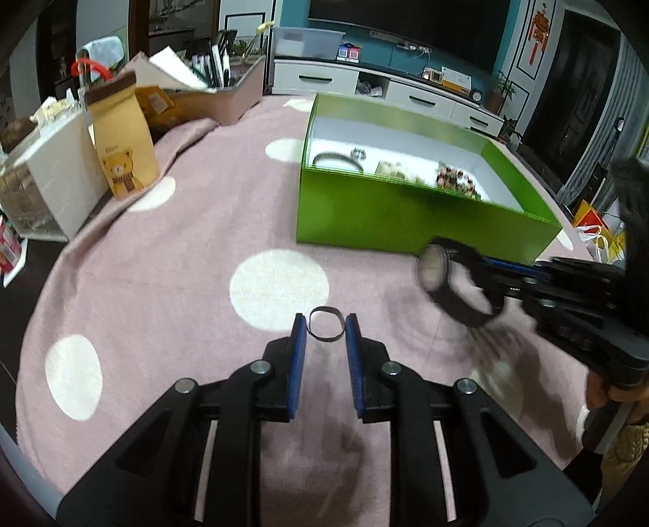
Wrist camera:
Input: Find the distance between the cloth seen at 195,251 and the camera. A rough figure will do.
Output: 19 centimeters
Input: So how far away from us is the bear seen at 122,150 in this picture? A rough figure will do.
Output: 18 centimeters
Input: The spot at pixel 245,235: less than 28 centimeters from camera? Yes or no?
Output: yes
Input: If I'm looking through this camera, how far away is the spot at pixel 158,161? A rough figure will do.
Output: 25 centimeters
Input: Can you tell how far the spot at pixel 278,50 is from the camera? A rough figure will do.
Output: 124 centimeters
